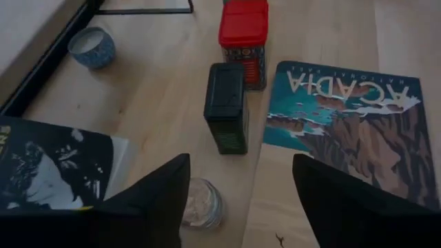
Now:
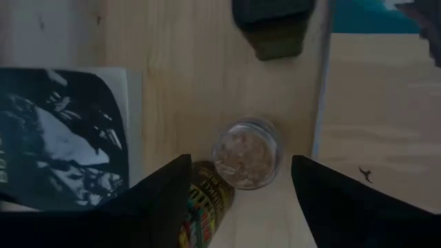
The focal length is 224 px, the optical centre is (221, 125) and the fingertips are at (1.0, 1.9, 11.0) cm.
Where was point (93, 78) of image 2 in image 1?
[106, 139]
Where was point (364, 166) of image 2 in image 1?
[279, 233]
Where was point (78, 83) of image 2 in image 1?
[92, 141]
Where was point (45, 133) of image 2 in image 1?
[36, 177]
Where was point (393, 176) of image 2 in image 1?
[299, 244]
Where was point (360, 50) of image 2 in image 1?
[277, 155]
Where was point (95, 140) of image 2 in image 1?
[78, 188]
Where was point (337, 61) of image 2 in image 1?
[265, 159]
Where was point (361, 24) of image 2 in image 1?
[278, 141]
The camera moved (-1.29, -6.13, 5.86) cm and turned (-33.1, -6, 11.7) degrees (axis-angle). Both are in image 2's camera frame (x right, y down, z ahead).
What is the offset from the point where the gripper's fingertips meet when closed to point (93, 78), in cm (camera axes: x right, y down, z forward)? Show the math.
Match in image 1: (106, 139)
Lens distortion: small
Corrected for the turn = (106, 139) rotated by (33.1, 6, -11.7) degrees = (116, 26)
Shift in y = 26 - 78 = -52 px
Pixels from centre = 26 - 125 = -99 px
Depth = (focal length * move down - pixels from centre * move ahead) / shift = (224 * (-6.13) - (-99) * 5.86) / (-52) = (-1373.12 - (-580.14)) / (-52) = -792.98 / (-52) = 15.2 cm
Right of the camera = (x - centre x) * depth / focal length = (93 - 221) * 15.2 / 224 = -8.7 cm
Down from the camera = (y - centre y) * depth / focal length = (78 - 125) * 15.2 / 224 = -3.2 cm
From the fingertips = (right, down, depth) - fingertips = (-8.7, -3.2, 15.2) - (1.0, 1.9, 11.0) = (-9.7, -5.1, 4.2) cm
Is that point where the fingertips would close? no
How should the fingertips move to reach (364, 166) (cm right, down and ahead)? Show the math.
Match in image 1: (279, 233)
Lens distortion: small
Corrected for the turn = (279, 233) rotated by (33.1, 6, -11.7) degrees = (306, 83)
Shift in y = 83 - 166 = -83 px
Pixels from centre = 83 - 125 = -42 px
Depth = (focal length * move down - pixels from centre * move ahead) / shift = (224 * (-6.13) - (-42) * 5.86) / (-83) = (-1373.12 - (-246.12)) / (-83) = -1127 / (-83) = 13.6 cm
Right of the camera = (x - centre x) * depth / focal length = (364 - 221) * 13.6 / 224 = 8.7 cm
Down from the camera = (y - centre y) * depth / focal length = (166 - 125) * 13.6 / 224 = 2.5 cm
From the fingertips = (right, down, depth) - fingertips = (8.7, 2.5, 13.6) - (1.0, 1.9, 11.0) = (7.7, 0.6, 2.6) cm
Is that point where the fingertips would close? no
